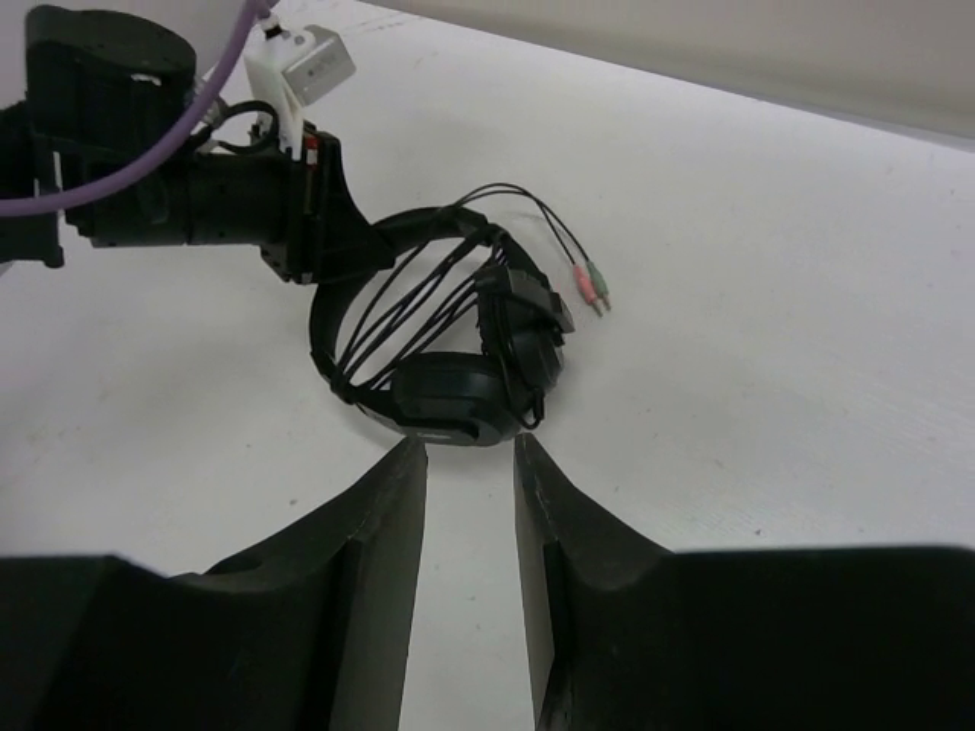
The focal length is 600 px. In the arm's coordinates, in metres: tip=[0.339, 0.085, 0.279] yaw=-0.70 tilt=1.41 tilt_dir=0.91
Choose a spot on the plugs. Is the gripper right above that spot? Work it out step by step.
Plugs: pixel (590, 287)
Where the gripper would land: (592, 608)
Error right in the image ≈ 0.021 m
Error up in the image ≈ 0.230 m
Image right, in the arm's axes = (cos(yaw), sin(yaw)) = (cos(-0.70), sin(-0.70)) = (0.765, -0.644)
Image up, in the arm's axes = (-sin(yaw), cos(yaw)) = (0.644, 0.765)
Move = error right × image right + error up × image up = 0.021 × (0.765, -0.644) + 0.230 × (0.644, 0.765) = (0.164, 0.162) m
Goal = tip + move = (0.339, 0.085) + (0.164, 0.162) = (0.503, 0.247) m
Length of the move = √(0.164² + 0.162²) = 0.231 m
Lined up (within 0.02 m)? 0.231 ≥ 0.02, so no
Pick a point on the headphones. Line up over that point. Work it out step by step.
Headphones: pixel (442, 326)
Where the gripper would land: (592, 608)
Error right in the image ≈ -0.090 m
Error up in the image ≈ 0.198 m
Image right, in the arm's axes = (cos(yaw), sin(yaw)) = (cos(-0.70), sin(-0.70)) = (0.765, -0.644)
Image up, in the arm's axes = (-sin(yaw), cos(yaw)) = (0.644, 0.765)
Move = error right × image right + error up × image up = -0.090 × (0.765, -0.644) + 0.198 × (0.644, 0.765) = (0.059, 0.209) m
Goal = tip + move = (0.339, 0.085) + (0.059, 0.209) = (0.398, 0.294) m
Length of the move = √(0.059² + 0.209²) = 0.217 m
Lined up before the move (within 0.02 m)? 0.217 ≥ 0.02, so no
